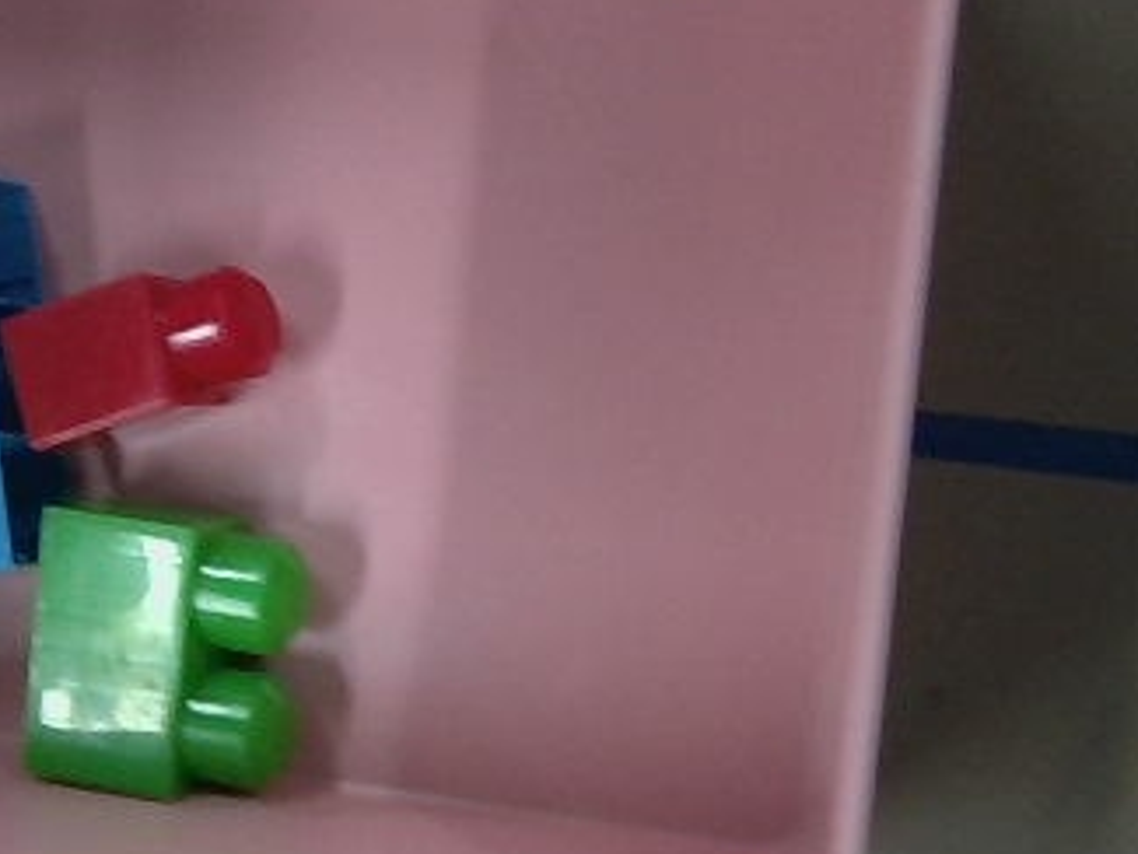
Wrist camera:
Quick check: is the green block located at column 162, row 610 less than 33 millimeters wide?
Answer: No
Without touching the camera, which way should the green block located at column 162, row 610 be moved sideways so that it's centred horizontally in the frame?
Answer: Right
